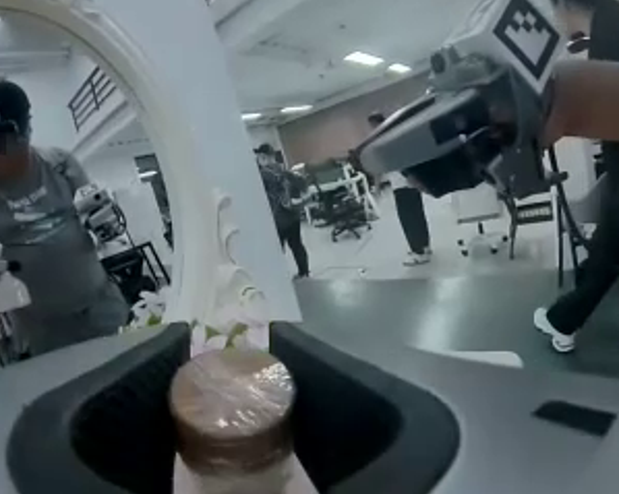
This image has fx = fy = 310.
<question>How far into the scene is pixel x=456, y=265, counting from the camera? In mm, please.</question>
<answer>Roughly 3181 millimeters.</answer>
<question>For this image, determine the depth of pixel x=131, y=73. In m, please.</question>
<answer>That's 0.355 meters.</answer>
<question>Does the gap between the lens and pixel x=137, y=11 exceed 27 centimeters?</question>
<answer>yes</answer>
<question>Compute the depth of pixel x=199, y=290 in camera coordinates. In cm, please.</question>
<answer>That's 45.2 centimeters.</answer>
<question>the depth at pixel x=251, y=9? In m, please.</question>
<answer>2.126 meters.</answer>
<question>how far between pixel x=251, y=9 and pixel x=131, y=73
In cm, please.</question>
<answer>approx 250.1 centimeters</answer>
